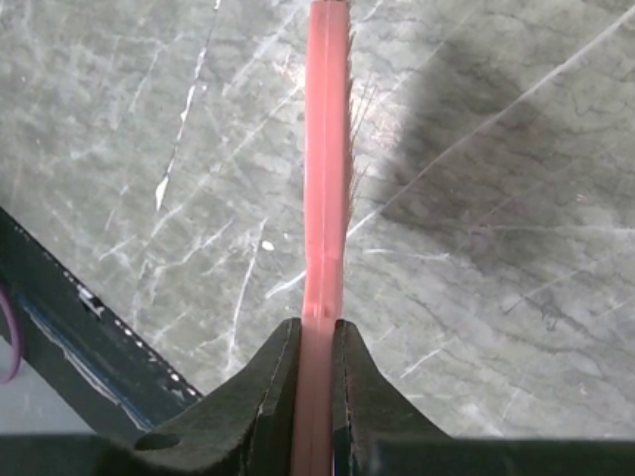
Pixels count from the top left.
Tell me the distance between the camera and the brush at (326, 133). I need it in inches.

5.6 inches

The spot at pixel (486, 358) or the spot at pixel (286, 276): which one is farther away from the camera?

the spot at pixel (286, 276)

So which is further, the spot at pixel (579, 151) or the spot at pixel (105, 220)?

the spot at pixel (105, 220)

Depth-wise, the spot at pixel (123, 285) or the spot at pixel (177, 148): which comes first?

the spot at pixel (177, 148)

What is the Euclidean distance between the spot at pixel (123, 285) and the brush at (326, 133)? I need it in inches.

12.6 inches

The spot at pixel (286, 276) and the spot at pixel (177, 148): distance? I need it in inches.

4.1 inches

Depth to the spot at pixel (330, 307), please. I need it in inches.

5.5 inches

